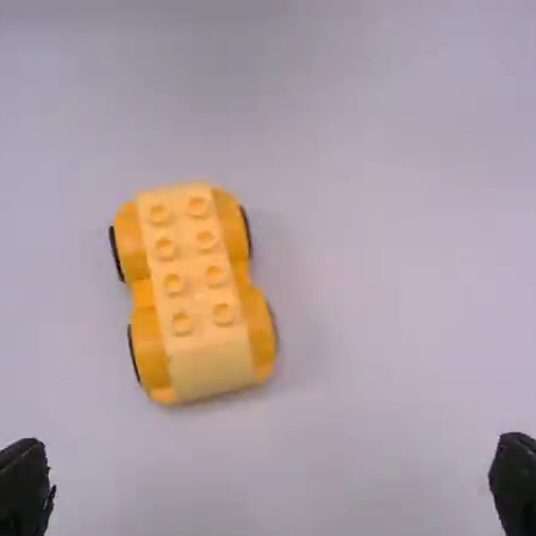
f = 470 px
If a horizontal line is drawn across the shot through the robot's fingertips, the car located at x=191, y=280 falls above it.
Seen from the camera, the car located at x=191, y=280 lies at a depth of 0.182 metres.
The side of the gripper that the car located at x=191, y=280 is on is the left.
